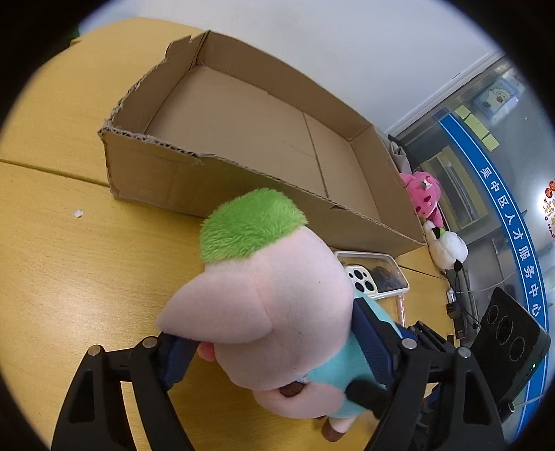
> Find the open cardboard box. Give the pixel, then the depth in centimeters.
x=243, y=115, 26.7 cm
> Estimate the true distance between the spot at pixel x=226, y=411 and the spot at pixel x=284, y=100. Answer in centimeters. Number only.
47.3
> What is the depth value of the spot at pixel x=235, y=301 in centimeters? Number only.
8.3
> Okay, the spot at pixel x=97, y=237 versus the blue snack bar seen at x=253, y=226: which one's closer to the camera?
Blue snack bar not found
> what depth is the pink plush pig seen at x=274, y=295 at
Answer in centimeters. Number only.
8.8
